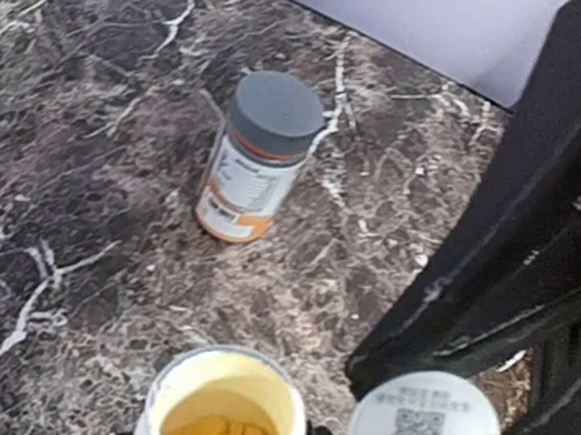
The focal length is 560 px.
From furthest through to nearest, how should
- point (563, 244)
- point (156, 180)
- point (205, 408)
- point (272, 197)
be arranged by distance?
point (156, 180), point (272, 197), point (563, 244), point (205, 408)

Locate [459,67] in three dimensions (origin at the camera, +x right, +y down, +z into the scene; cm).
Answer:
(20.8, -17.5, 64.6)

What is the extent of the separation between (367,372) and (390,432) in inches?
0.45

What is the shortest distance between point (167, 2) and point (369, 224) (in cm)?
28.2

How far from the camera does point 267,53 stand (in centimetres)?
50.0

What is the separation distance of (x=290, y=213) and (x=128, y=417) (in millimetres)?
184

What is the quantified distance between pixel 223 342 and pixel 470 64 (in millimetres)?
475

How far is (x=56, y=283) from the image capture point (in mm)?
310

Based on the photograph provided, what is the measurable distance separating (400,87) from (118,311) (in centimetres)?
35.7

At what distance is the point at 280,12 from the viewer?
548 millimetres

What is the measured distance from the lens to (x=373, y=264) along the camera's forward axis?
403mm

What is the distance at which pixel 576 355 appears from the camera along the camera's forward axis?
16.34 inches

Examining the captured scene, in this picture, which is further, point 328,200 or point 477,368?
point 328,200

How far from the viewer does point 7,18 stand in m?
0.416

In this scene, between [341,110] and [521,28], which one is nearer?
[341,110]

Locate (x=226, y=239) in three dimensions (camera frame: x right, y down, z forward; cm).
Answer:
(-4.1, 1.4, 36.5)

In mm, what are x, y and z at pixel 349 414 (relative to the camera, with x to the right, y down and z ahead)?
(38, 120, 329)

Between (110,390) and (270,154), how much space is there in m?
0.156

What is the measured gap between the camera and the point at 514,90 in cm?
64.2

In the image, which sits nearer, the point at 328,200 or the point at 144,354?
the point at 144,354

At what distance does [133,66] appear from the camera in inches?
17.08

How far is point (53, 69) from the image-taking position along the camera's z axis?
0.402m

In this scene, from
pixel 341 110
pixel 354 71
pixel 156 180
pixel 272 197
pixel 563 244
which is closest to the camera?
pixel 563 244
